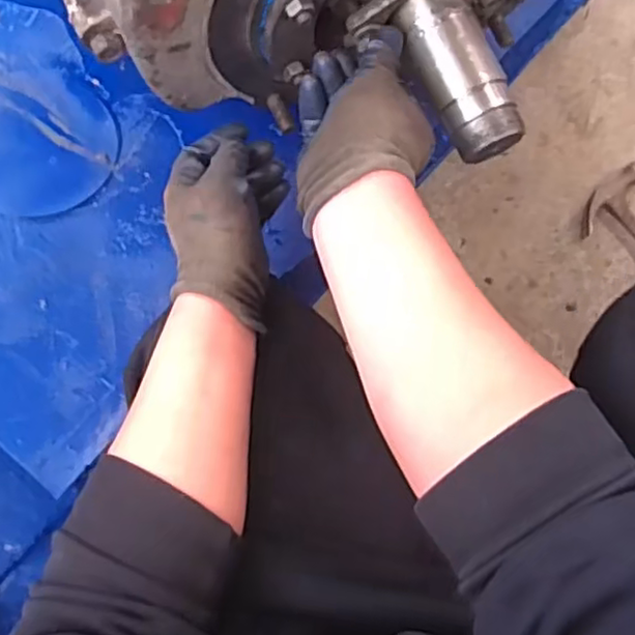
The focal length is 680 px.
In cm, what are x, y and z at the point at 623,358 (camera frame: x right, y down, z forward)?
(22.2, 2.9, 49.1)

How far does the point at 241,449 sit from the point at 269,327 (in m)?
0.10

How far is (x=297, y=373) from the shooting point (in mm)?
530

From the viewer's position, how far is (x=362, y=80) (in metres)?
0.45

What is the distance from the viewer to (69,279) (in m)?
0.70

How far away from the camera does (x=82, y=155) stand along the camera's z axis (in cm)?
71.9

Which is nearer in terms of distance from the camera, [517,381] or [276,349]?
[517,381]

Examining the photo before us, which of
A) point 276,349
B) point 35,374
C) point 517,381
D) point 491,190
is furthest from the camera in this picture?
point 491,190

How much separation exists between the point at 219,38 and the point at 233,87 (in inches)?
3.19

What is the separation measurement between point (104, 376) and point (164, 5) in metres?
0.38

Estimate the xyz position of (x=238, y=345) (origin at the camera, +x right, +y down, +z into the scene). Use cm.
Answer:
(-5.6, 1.9, 48.9)

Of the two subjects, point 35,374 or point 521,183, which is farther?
point 521,183

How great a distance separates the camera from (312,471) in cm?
51.3

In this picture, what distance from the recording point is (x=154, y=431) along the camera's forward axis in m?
0.46

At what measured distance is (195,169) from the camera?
0.54 metres

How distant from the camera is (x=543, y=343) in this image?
949 millimetres

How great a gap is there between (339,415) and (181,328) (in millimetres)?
142

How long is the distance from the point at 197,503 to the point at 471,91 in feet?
1.13

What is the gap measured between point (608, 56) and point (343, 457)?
822 mm

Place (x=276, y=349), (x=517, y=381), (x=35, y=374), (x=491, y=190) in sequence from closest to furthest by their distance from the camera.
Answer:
(x=517, y=381) < (x=276, y=349) < (x=35, y=374) < (x=491, y=190)

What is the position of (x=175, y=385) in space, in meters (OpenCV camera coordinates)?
(-0.097, 0.046, 0.472)

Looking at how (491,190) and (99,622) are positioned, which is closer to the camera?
(99,622)

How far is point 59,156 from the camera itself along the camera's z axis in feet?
2.36
